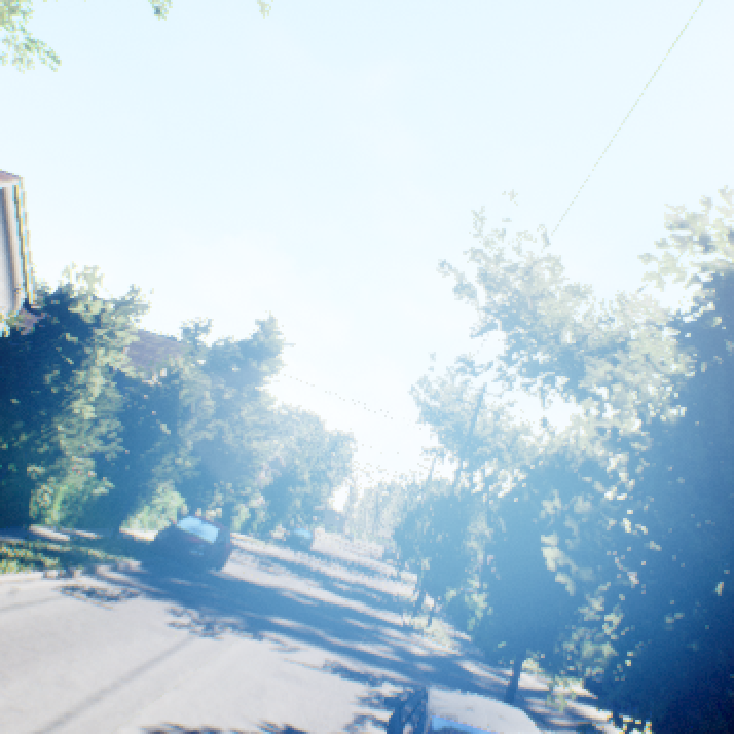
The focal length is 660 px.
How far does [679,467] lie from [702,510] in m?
0.64

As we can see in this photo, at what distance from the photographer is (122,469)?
21471 mm

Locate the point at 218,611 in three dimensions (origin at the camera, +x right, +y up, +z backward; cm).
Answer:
(-377, -634, -1780)

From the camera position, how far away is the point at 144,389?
2130 cm

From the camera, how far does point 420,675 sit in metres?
18.2

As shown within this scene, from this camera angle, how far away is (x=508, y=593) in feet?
41.4

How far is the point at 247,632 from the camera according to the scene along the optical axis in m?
16.4

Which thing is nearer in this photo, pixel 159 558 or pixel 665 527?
pixel 665 527

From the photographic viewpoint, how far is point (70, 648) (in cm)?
1089

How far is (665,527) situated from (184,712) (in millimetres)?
7622

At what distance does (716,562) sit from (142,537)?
24849 mm

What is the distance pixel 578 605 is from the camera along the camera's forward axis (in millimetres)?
11665

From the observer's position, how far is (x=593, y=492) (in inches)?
502

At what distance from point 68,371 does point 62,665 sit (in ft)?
20.5

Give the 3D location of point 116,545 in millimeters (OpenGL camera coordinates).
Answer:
(-7998, -5729, -22217)

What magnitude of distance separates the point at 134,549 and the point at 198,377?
248 inches

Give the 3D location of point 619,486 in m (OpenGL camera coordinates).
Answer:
(1.98, -0.92, -5.03)

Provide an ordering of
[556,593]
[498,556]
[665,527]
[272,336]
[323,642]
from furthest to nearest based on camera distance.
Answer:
[272,336] > [323,642] > [498,556] > [556,593] > [665,527]

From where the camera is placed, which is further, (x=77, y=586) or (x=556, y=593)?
(x=77, y=586)

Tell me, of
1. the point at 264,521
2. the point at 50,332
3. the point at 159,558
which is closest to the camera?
the point at 50,332

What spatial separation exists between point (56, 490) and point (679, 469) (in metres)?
20.3

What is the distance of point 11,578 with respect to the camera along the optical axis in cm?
1380

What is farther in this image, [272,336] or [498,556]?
[272,336]
